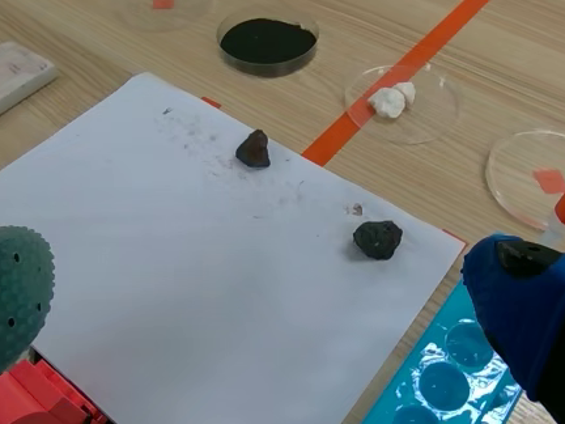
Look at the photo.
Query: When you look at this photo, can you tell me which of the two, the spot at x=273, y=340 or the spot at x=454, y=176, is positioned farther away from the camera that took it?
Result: spot at x=454, y=176
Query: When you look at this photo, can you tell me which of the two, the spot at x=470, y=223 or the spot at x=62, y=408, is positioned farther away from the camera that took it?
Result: spot at x=470, y=223
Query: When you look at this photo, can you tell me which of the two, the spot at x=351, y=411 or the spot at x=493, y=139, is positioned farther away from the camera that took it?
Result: spot at x=493, y=139
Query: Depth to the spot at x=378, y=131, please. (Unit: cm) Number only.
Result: 38.5
